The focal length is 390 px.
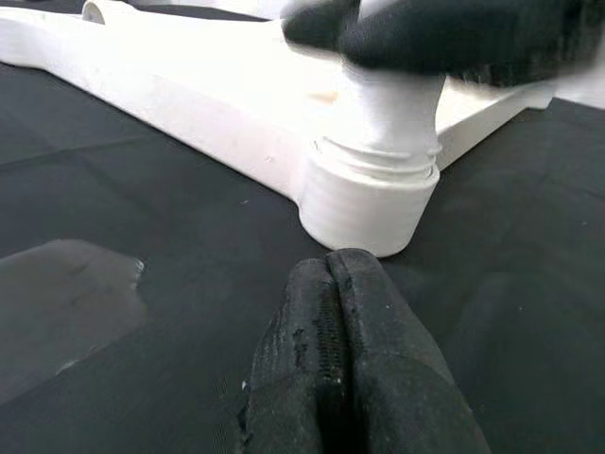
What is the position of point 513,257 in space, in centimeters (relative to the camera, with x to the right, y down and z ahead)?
(10.4, 1.4, 19.5)

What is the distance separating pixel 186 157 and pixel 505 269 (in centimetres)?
18.0

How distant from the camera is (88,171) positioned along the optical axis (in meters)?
0.194

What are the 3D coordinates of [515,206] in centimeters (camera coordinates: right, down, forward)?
(13.1, -1.5, 24.4)

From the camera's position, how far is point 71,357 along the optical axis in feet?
0.366

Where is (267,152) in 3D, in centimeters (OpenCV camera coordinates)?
(-2.2, -4.0, 19.9)

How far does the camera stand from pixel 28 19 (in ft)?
0.952

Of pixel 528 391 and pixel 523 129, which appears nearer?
pixel 528 391

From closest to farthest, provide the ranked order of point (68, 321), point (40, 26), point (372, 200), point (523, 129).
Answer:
point (68, 321) < point (372, 200) < point (40, 26) < point (523, 129)

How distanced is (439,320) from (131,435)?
111mm

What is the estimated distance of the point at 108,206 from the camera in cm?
17.2

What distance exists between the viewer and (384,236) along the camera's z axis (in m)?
0.166

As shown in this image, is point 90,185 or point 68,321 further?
point 90,185

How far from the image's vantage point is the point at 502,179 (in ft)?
0.916

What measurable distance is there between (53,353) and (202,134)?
14.5cm

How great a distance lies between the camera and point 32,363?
108 mm

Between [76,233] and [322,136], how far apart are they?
10.8cm

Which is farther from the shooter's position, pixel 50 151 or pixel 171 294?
pixel 50 151

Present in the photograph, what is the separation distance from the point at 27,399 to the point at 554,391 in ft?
0.528

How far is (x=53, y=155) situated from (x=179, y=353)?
0.148 metres

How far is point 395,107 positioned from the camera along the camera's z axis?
0.136 m

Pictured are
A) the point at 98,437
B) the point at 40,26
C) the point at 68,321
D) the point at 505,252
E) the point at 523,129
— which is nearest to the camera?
the point at 98,437

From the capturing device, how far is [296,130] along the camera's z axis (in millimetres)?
181
